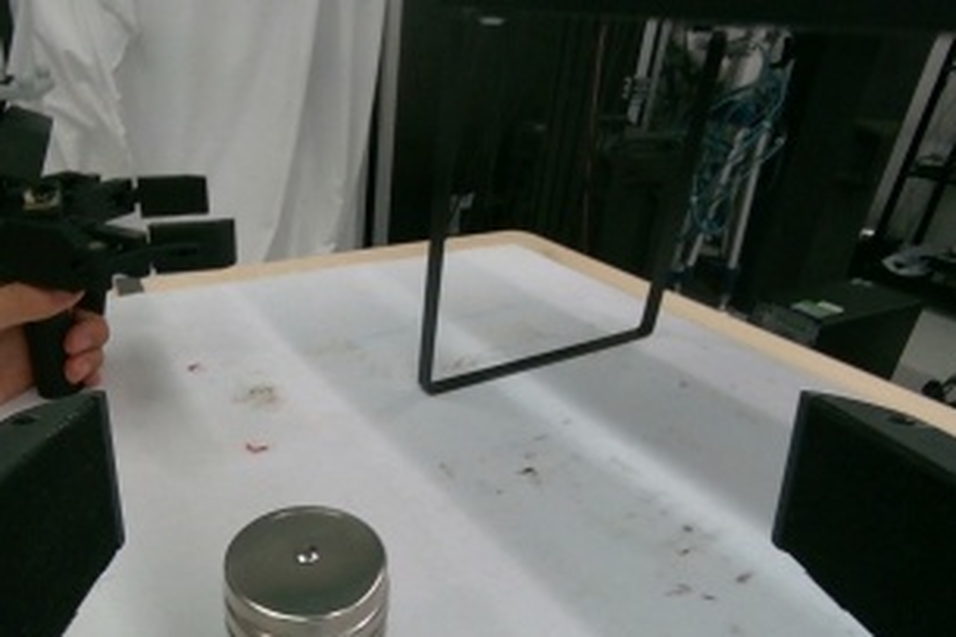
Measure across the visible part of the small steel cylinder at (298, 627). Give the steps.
Actual size ≈ 3.9 cm
Edges: (226, 627), (385, 627)
Size in the image = 385 - 226 = 159 px
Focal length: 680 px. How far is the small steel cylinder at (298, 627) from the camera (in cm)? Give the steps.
Distance = focal length · actual size / size in the image = 680 · 3.9 / 159 = 16.7 cm
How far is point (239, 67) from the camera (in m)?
1.66
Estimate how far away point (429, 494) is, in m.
0.32
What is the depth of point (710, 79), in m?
0.41
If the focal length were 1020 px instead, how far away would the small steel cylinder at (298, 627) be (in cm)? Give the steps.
Distance = focal length · actual size / size in the image = 1020 · 3.9 / 159 = 25.0 cm
